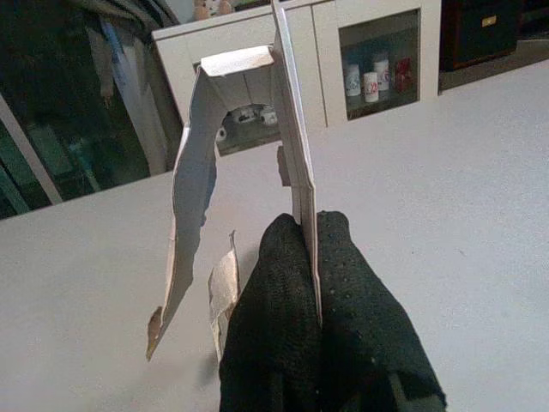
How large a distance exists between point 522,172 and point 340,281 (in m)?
0.286

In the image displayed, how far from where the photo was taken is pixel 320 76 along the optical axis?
87.0 centimetres

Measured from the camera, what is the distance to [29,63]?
0.983m

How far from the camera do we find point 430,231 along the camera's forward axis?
0.792 ft

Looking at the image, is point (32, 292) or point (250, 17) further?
point (250, 17)

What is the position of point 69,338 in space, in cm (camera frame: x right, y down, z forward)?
(-13.5, 8.7, 22.6)

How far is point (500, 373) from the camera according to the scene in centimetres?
15.1

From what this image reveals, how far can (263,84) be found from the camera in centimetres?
11.1

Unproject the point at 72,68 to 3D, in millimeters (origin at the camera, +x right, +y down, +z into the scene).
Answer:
(-594, -401, 1012)

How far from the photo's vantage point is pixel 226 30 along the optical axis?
0.768m

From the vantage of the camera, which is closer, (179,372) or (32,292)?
(179,372)

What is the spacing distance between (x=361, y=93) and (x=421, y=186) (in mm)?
770

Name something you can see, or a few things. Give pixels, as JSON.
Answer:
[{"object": "torn white cardboard box", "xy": [294, 129]}]

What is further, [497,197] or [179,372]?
[497,197]

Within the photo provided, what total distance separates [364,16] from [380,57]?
0.140m

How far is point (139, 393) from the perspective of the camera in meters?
0.179

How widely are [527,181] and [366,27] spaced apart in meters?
0.740

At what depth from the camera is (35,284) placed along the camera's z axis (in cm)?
29.1
